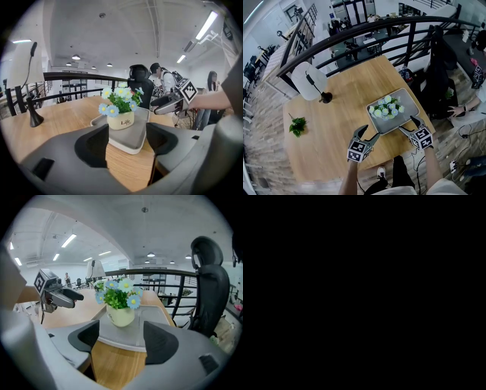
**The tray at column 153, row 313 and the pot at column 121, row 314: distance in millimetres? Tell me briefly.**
It comes to 190 mm.

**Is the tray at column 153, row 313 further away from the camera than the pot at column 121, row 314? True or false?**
True.

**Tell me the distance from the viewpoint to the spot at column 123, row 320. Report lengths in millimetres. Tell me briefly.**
The depth is 192 mm.

